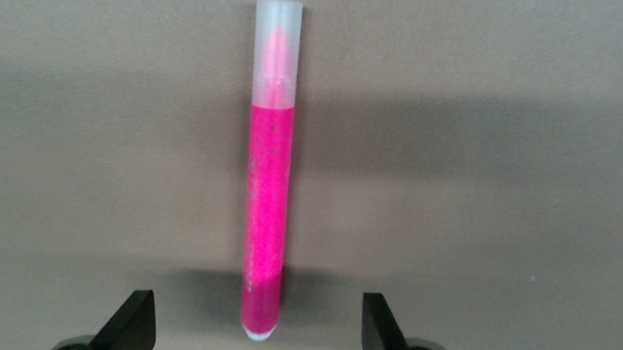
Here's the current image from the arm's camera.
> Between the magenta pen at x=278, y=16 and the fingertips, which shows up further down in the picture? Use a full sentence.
The fingertips are further down in the picture.
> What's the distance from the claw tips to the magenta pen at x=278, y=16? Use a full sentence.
Right now, the magenta pen is 11.1 cm from the gripper tips.
